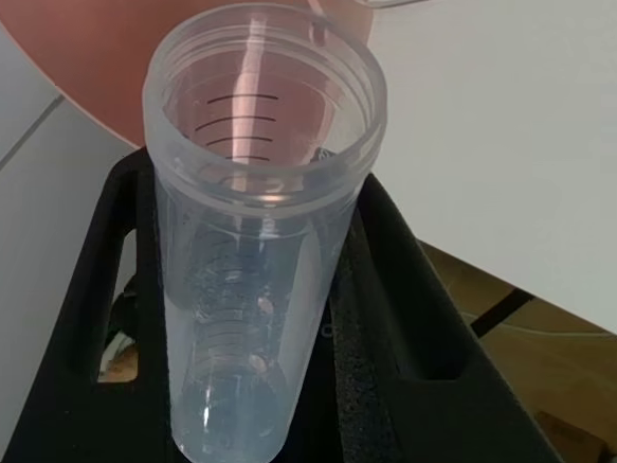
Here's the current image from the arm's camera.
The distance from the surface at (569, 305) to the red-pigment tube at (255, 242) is 12 inches.
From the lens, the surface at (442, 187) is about 13 inches away.
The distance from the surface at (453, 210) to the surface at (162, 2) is 7 inches.
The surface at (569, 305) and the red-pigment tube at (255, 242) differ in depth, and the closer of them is the red-pigment tube at (255, 242).
